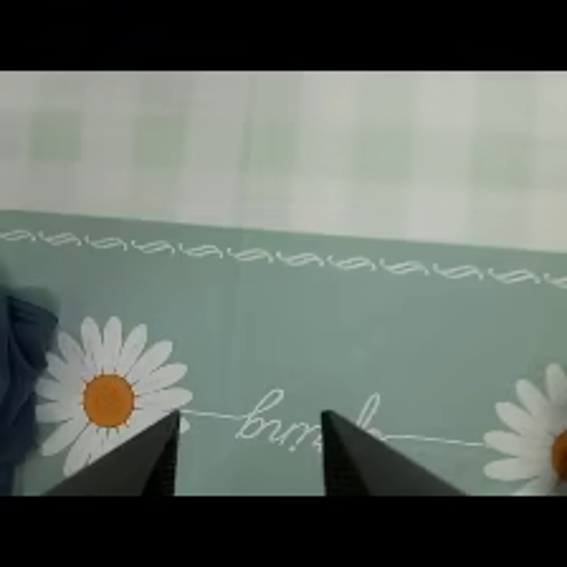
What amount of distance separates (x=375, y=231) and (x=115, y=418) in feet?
0.756

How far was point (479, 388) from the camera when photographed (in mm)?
391

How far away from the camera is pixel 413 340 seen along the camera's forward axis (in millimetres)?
399

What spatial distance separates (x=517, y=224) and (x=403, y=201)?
0.077m

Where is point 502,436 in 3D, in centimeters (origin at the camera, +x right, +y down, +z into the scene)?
(17.0, 8.1, 38.7)

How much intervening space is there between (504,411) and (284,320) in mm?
159

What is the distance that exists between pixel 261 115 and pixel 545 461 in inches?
12.14

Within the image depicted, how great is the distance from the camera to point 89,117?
44.2cm

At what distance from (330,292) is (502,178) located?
14.0 cm

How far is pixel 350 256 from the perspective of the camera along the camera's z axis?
409mm

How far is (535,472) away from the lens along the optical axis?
384mm

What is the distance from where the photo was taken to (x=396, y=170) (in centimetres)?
40.9

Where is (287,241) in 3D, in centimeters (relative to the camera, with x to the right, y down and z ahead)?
(3.0, -5.3, 41.6)

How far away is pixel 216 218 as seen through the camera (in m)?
0.424

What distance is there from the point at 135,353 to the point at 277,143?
0.606 ft

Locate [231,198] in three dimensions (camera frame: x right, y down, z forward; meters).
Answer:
(-0.011, -0.085, 0.424)

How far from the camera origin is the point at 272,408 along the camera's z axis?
409 mm

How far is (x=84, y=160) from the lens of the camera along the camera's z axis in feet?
1.442
